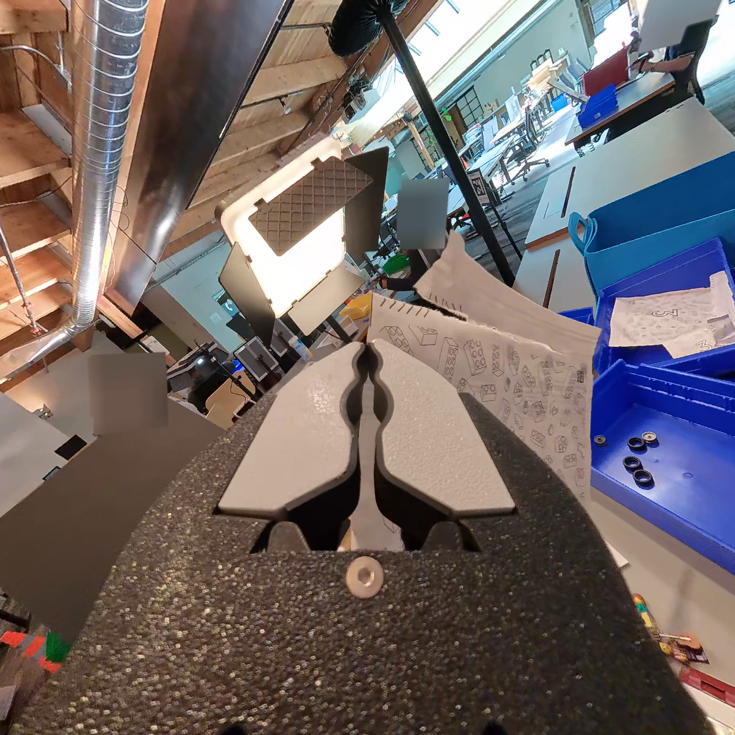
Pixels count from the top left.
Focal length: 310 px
Prompt: Let me know the depth of the point at (525, 77). I need it in m. Return JSON.
Response: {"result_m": 4.87}

Prompt: Along the viewing direction, how far away is the point at (659, 276)? I need it in m. Return JSON.
Response: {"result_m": 0.69}

Prompt: Identify the one closer to the camera: the point at (68, 494) or the point at (500, 303). Return JSON.
Response: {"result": "point at (500, 303)"}

Prompt: What is the distance between the camera and the point at (190, 48)? I need it in m. Return JSON.
Response: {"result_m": 1.81}

